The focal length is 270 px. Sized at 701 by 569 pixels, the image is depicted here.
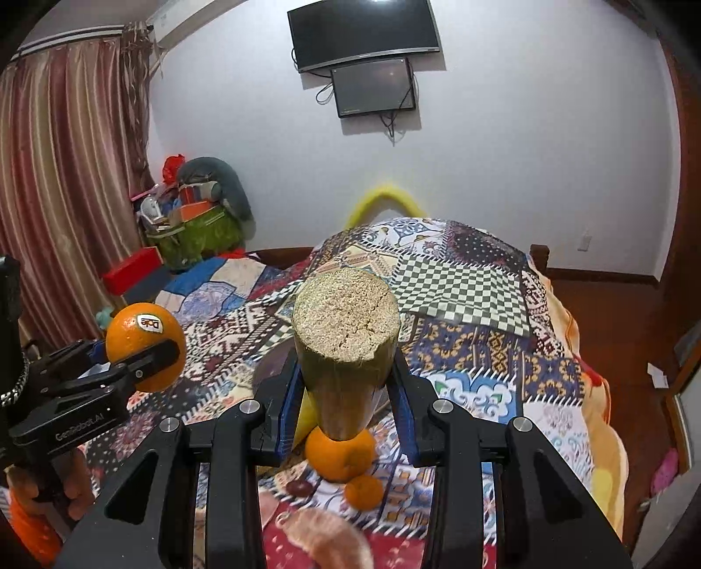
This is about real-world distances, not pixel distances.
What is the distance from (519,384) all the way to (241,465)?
33.9 cm

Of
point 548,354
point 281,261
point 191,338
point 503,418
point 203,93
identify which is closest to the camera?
point 503,418

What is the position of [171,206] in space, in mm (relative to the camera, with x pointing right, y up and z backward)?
(-1126, 552, -1468)

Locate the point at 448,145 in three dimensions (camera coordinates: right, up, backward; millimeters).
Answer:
(536, 730, -1158)

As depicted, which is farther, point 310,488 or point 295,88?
point 295,88

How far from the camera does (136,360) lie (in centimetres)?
13.0

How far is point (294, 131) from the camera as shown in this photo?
1.330 metres

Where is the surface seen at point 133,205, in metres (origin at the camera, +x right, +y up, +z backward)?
(-1.497, 0.607, -1.448)

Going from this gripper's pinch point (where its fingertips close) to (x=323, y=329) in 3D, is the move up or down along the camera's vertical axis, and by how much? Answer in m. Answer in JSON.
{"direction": "up", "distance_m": 0.025}

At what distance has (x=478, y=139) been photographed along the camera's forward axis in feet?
3.567

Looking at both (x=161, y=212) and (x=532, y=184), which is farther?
(x=161, y=212)

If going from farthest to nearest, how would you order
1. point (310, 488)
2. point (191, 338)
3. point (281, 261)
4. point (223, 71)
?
point (223, 71), point (281, 261), point (191, 338), point (310, 488)

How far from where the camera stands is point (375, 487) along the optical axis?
18.2 centimetres

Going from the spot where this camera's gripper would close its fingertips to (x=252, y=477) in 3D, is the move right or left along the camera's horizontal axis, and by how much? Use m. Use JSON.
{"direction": "left", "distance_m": 0.025}

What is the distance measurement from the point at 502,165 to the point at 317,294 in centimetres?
147.2

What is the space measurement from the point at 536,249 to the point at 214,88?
1961 millimetres

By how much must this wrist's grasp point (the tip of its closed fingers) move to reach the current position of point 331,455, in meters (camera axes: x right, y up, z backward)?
(-0.010, -0.105, -0.071)

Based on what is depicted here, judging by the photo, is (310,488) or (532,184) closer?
(310,488)

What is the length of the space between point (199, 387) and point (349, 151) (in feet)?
4.451

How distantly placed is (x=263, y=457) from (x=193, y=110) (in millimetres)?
2103

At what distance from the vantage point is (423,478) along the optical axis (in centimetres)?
19.5

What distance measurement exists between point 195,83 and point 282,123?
0.815m

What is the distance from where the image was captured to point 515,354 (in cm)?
30.3

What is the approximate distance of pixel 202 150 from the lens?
153.2 centimetres

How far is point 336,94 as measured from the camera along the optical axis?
1098 mm

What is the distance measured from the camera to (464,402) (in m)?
0.266

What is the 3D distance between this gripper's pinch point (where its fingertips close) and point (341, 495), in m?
0.166
